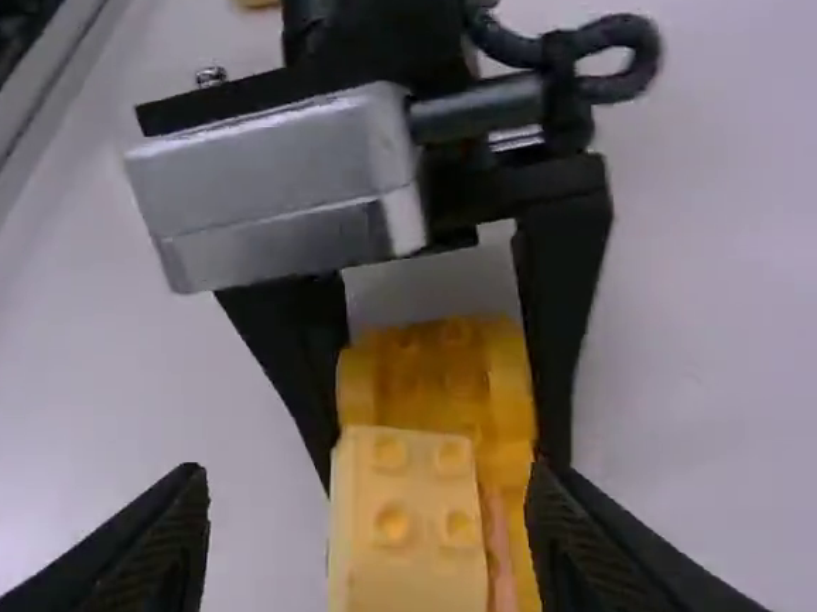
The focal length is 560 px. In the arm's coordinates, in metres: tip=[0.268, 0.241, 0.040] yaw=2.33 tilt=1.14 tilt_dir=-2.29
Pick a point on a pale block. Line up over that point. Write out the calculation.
Pale block: pixel (407, 522)
Where the gripper would land: (404, 541)
Error right in the picture ≈ 0.000 m
Error up in the picture ≈ 0.004 m
Picture right, in the arm's axes = (cos(yaw), sin(yaw)) = (cos(2.33), sin(2.33)) = (-0.688, 0.725)
Picture up, in the arm's axes = (-sin(yaw), cos(yaw)) = (-0.725, -0.688)
Move = error right * picture right + error up * picture up = 0.000 * (-0.688, 0.725) + 0.004 * (-0.725, -0.688) = (-0.003, -0.003) m
New position = tip + move = (0.268, 0.241) + (-0.003, -0.003) = (0.265, 0.238) m
Distance to move = sqrt((-0.003)^2 + (-0.003)^2) = 0.004 m
Already lined up (within 0.02 m)? 0.004 < 0.02, so yes
